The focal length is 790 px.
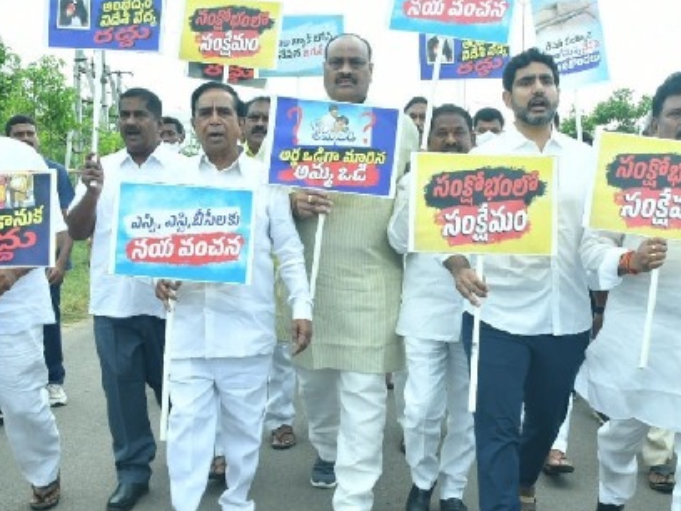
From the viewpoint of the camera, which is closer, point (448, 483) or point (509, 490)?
point (509, 490)

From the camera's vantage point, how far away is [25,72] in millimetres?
17051

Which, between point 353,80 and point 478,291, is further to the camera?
point 353,80

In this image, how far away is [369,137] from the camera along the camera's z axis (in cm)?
382

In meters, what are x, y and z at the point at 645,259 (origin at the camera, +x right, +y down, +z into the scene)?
(1.19, 0.02, 2.97)

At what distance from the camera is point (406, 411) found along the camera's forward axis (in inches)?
159

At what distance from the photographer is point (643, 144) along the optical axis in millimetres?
3105

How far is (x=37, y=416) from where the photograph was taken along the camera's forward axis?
401cm

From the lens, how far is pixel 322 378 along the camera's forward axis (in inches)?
168

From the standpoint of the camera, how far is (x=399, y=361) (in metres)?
3.97

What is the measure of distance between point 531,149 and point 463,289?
2.51ft

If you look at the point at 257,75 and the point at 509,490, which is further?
the point at 257,75

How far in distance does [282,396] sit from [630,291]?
8.76ft

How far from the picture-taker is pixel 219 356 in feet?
11.8

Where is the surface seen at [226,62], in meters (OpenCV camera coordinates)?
(-0.78, -1.33, 5.55)

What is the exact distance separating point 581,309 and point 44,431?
2723 millimetres

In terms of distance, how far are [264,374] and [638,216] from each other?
6.11ft

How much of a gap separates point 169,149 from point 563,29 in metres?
2.92

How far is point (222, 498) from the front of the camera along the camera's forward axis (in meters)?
3.80

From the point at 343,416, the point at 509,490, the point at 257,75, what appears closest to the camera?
the point at 509,490

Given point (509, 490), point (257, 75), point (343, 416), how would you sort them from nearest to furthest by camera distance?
point (509, 490) → point (343, 416) → point (257, 75)

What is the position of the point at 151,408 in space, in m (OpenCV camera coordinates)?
(-1.44, 1.17, 6.18)

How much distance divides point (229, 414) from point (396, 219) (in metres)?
1.23
